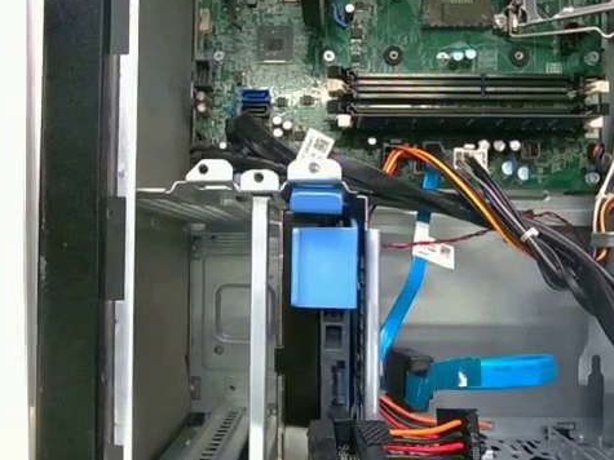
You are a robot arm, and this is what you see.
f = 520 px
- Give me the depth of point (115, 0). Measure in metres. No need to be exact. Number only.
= 0.16
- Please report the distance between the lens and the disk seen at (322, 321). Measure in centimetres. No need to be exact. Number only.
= 17
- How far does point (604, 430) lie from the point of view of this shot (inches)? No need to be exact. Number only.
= 12
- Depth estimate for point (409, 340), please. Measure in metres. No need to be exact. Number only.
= 0.32
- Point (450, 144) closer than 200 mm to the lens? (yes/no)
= No.
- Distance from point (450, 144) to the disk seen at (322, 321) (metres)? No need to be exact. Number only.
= 0.17
